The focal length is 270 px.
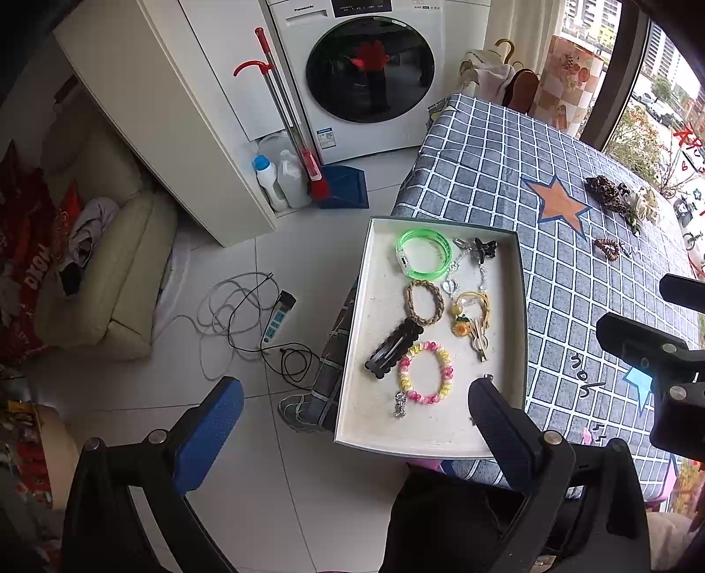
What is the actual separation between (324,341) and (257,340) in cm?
26.2

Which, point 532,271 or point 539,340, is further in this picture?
point 532,271

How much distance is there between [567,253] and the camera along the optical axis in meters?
0.34

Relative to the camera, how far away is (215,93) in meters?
0.63

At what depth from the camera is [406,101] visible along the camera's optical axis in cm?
89.3

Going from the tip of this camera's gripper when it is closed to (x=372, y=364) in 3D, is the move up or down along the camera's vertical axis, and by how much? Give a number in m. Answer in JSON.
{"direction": "down", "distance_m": 0.040}

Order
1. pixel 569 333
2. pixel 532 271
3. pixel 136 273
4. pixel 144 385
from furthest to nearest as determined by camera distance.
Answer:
pixel 144 385 > pixel 136 273 > pixel 532 271 > pixel 569 333

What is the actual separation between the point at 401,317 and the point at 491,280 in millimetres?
136

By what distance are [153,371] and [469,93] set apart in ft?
5.79

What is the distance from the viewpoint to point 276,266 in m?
1.06

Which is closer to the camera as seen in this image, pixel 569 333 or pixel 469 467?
pixel 469 467

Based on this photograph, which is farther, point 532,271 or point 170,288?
point 170,288

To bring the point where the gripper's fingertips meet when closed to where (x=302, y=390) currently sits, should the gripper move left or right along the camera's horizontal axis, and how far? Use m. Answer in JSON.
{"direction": "left", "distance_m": 0.181}

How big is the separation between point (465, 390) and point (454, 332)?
0.07 metres

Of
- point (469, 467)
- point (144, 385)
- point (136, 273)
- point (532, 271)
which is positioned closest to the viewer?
point (469, 467)

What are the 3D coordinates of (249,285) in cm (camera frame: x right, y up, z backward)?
(-43.4, 6.4, -105.2)

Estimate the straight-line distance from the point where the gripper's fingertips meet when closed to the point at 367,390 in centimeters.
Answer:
19.6

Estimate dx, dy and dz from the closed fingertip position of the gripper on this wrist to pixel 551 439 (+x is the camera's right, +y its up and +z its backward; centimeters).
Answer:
(6.1, -0.8, 7.1)

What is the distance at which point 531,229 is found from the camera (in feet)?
1.18

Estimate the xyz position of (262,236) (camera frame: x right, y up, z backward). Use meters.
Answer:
(-0.410, 0.289, -1.133)

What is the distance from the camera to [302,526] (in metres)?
0.70

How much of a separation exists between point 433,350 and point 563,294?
8.87 inches

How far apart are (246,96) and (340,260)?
0.78 meters

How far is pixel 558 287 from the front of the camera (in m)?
0.32

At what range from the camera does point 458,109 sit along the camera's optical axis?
0.48 m

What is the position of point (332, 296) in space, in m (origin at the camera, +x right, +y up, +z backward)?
(-0.085, 0.016, -0.986)

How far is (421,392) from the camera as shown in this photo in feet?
0.98
